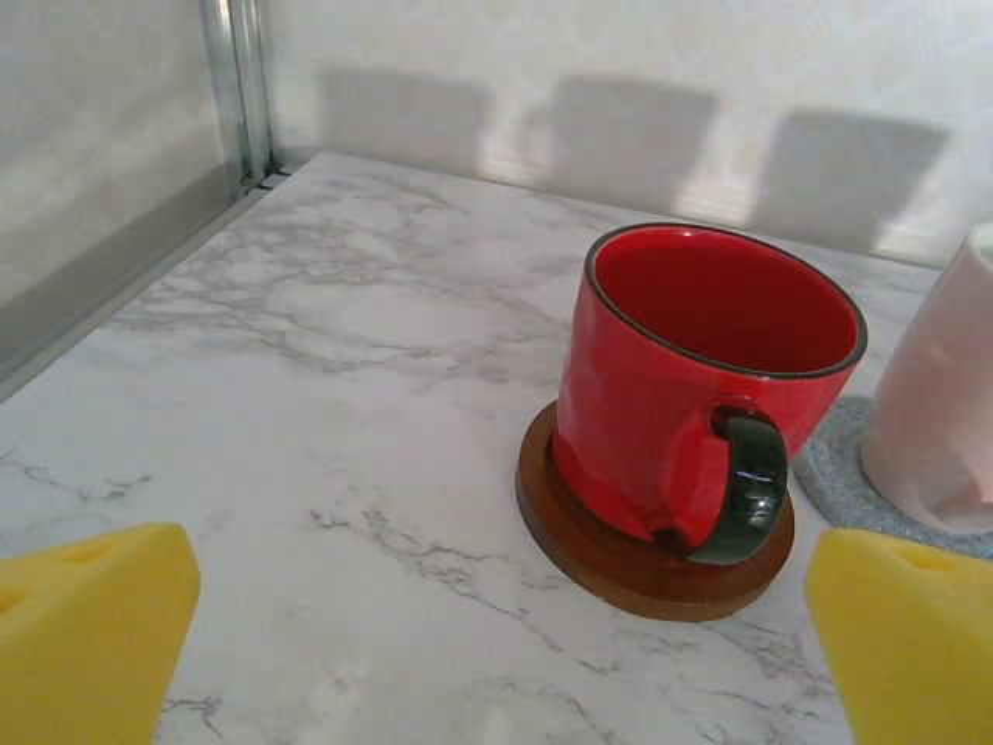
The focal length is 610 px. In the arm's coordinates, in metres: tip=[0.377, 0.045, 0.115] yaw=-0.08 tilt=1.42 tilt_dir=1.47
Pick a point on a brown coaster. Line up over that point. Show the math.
Brown coaster: pixel (621, 550)
Going straight down, the gripper lands: below the image
Error right in the image: about 0.053 m
Error up in the image: about 0.072 m
Image right, in the arm's axes = (cos(yaw), sin(yaw)) = (cos(-0.08), sin(-0.08)) = (0.997, -0.080)
Image up, in the arm's axes = (-sin(yaw), cos(yaw)) = (0.080, 0.997)
Move = error right * image right + error up * image up = 0.053 * (0.997, -0.080) + 0.072 * (0.080, 0.997) = (0.059, 0.068) m
New position = tip + move = (0.377, 0.045) + (0.059, 0.068) = (0.436, 0.113) m
Distance to move = sqrt(0.059^2 + 0.068^2) = 0.090 m
Lined up already (within 0.02 m)? 0.090 >= 0.02, so no
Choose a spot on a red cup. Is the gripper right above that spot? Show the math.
Red cup: pixel (706, 379)
Going straight down, the gripper lands: below the image
Error right in the image: about 0.057 m
Error up in the image: about 0.070 m
Image right, in the arm's axes = (cos(yaw), sin(yaw)) = (cos(-0.08), sin(-0.08)) = (0.997, -0.080)
Image up, in the arm's axes = (-sin(yaw), cos(yaw)) = (0.080, 0.997)
Move = error right * image right + error up * image up = 0.057 * (0.997, -0.080) + 0.070 * (0.080, 0.997) = (0.062, 0.065) m
New position = tip + move = (0.377, 0.045) + (0.062, 0.065) = (0.439, 0.110) m
Distance to move = sqrt(0.062^2 + 0.065^2) = 0.090 m
Lined up (within 0.02 m)? 0.090 >= 0.02, so no
